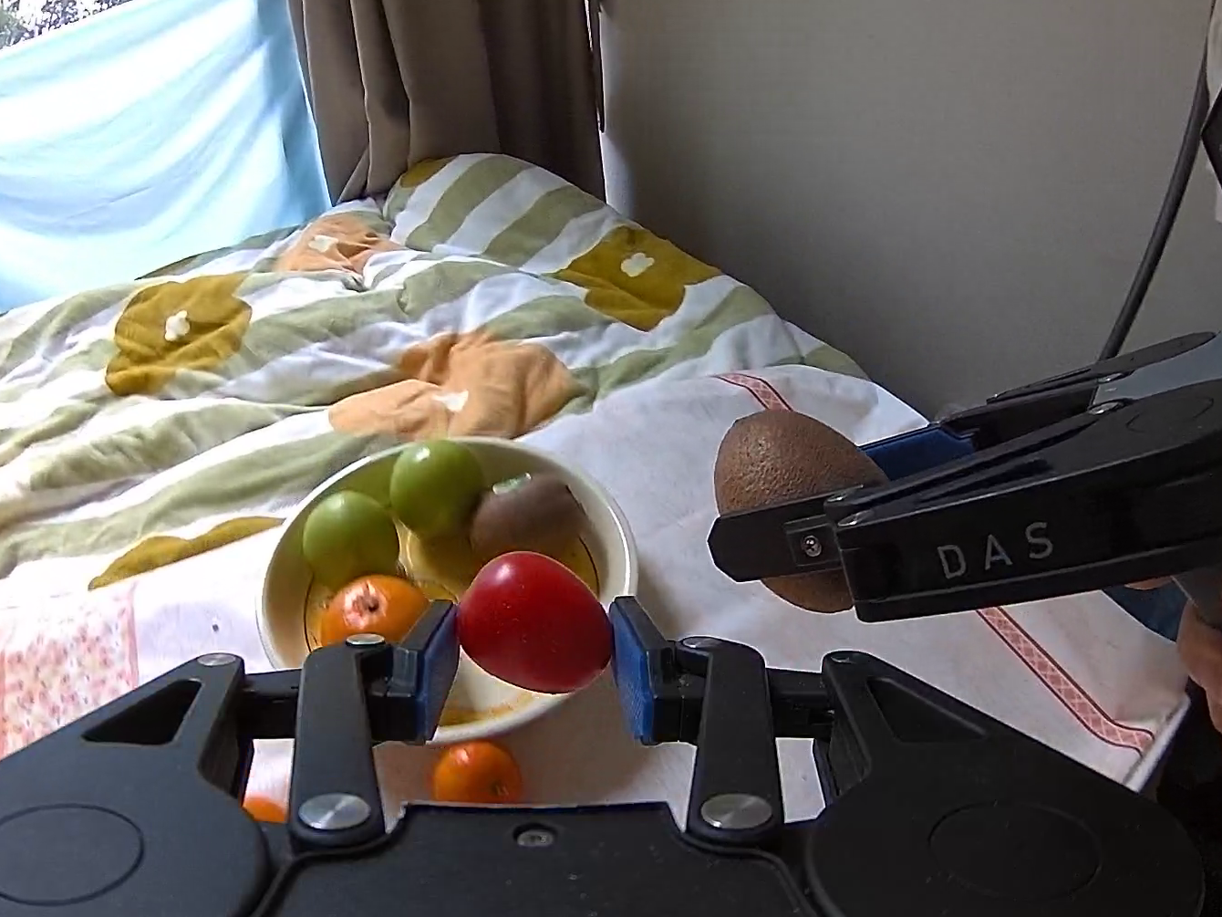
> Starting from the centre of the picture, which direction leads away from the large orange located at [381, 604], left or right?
right
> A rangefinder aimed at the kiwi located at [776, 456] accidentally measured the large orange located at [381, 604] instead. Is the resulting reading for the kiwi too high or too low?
too high
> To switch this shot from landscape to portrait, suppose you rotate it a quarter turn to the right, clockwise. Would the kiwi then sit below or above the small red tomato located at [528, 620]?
below
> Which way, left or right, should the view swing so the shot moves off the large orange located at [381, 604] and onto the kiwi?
right
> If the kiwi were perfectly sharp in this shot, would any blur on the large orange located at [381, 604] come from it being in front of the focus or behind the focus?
behind the focus
